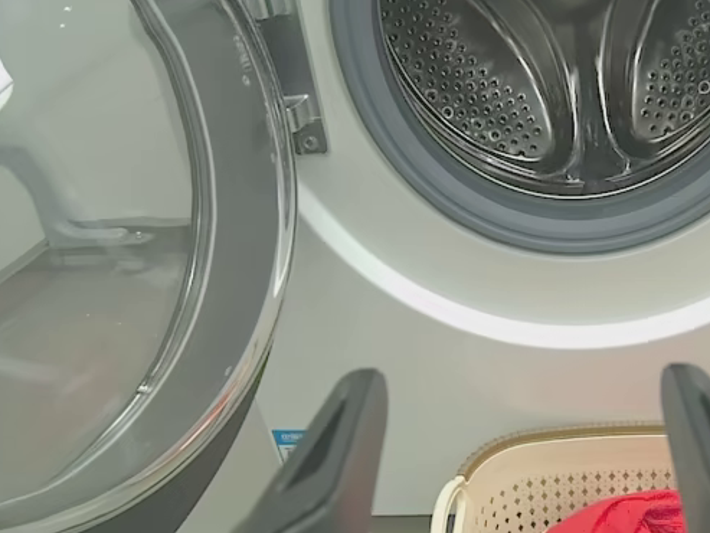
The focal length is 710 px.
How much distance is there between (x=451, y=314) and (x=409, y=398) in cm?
8.7

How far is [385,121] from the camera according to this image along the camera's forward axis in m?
0.527

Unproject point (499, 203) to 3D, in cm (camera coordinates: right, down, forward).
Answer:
(11.0, -4.8, 53.7)

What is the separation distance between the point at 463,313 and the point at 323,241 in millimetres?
124

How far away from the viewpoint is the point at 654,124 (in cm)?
48.5

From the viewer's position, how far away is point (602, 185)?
0.508m

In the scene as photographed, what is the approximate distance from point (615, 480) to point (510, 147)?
0.998 feet

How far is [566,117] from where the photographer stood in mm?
523

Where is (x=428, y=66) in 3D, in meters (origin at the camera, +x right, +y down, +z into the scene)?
(0.056, -0.150, 0.544)

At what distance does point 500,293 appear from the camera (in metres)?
0.558

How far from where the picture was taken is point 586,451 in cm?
58.5

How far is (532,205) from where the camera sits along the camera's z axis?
20.90 inches

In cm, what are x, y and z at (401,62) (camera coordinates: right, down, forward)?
(3.5, -15.0, 53.7)

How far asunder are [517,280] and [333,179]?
162 mm

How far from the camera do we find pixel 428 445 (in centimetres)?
62.4

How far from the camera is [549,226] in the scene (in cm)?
53.5

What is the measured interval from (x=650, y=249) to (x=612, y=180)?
64mm

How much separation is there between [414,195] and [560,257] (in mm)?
124
